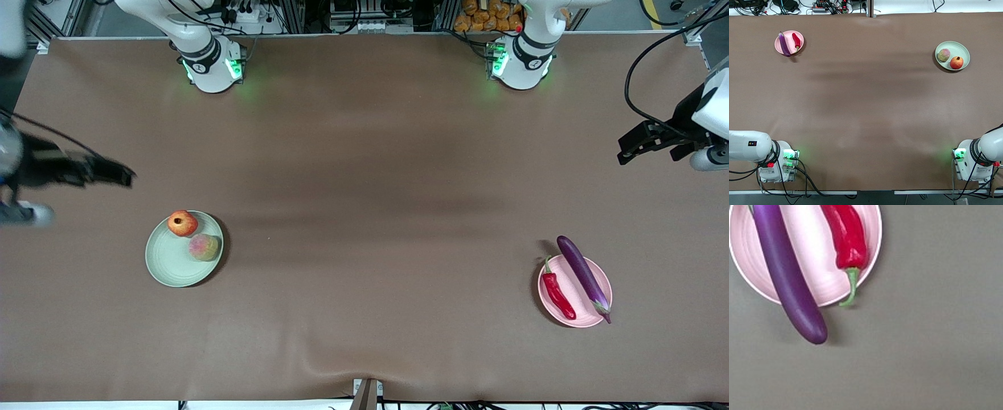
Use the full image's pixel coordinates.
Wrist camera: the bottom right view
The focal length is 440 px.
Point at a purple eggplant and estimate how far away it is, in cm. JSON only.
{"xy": [782, 258], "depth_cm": 53.3}
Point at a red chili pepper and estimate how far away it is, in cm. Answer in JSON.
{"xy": [841, 227], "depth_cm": 54.3}
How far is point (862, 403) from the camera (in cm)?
61.0
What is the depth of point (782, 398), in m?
0.612
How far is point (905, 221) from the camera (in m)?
0.581
